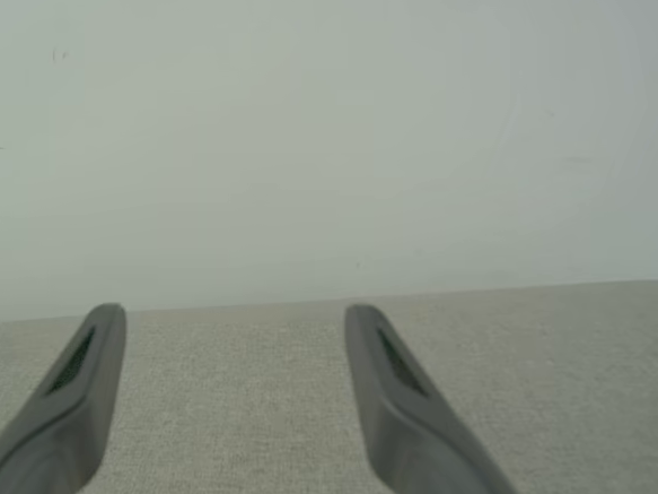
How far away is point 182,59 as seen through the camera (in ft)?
1.989

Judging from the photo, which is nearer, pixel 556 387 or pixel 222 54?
pixel 556 387

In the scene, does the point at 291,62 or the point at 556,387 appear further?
the point at 291,62

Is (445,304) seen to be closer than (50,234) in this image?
Yes

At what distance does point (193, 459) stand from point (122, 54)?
0.477 metres

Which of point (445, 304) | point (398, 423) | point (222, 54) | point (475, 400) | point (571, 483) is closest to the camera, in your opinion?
point (398, 423)

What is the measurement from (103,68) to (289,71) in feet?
0.687

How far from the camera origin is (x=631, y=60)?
24.43 inches

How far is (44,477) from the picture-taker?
6.6cm

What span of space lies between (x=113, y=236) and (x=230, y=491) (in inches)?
18.64

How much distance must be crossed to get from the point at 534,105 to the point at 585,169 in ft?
0.298

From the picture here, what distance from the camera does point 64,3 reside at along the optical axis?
1.915 ft

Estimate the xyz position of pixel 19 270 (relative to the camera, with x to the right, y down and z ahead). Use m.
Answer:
(-0.414, 0.029, 0.688)

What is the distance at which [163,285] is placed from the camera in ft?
2.278

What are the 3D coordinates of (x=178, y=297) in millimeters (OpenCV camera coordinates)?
(-195, 65, 700)

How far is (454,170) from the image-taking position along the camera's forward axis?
653 mm

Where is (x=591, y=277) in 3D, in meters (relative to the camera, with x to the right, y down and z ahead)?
(0.298, 0.037, 0.699)

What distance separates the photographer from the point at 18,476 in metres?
0.063

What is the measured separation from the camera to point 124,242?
26.56 inches

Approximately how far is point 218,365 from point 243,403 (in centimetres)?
5.7

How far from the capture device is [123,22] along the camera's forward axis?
0.592 metres

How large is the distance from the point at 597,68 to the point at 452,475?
2.089 ft

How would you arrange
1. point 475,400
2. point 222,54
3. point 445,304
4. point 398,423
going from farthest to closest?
1. point 222,54
2. point 445,304
3. point 475,400
4. point 398,423
